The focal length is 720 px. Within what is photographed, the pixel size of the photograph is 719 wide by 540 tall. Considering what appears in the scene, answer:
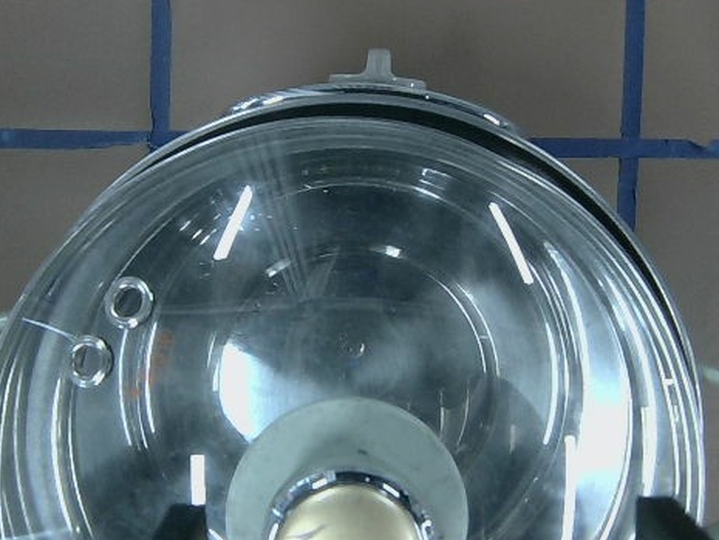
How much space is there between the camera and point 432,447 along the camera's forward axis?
20.3 cm

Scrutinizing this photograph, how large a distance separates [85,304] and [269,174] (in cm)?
7.5

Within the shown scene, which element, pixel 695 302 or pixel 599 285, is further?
pixel 695 302

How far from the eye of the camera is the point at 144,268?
0.802 feet

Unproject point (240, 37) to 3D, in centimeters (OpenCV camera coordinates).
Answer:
(-6.0, -11.7, 36.2)

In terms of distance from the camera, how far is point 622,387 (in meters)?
0.245

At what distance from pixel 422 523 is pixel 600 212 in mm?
111

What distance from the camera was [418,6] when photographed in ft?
1.182

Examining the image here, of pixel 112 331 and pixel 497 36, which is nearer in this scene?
pixel 112 331

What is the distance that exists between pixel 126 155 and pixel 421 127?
196 millimetres

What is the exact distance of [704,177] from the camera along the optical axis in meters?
0.367

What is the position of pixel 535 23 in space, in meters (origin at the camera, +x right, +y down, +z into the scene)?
(0.089, -0.124, 0.361)

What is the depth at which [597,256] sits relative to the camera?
23.2cm

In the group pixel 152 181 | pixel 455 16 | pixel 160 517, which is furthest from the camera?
pixel 455 16

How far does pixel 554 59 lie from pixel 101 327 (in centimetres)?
25.4

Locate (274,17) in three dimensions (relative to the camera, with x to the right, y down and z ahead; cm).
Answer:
(-4.3, -12.7, 36.1)

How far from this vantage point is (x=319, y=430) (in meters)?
0.198

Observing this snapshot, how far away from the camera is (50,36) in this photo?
36.2cm

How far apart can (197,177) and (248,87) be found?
145mm

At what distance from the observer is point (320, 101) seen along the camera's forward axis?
22.9 centimetres

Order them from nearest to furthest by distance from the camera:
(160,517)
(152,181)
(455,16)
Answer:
(152,181), (160,517), (455,16)

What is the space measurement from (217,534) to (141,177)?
0.125 m

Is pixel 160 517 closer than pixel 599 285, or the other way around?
pixel 599 285
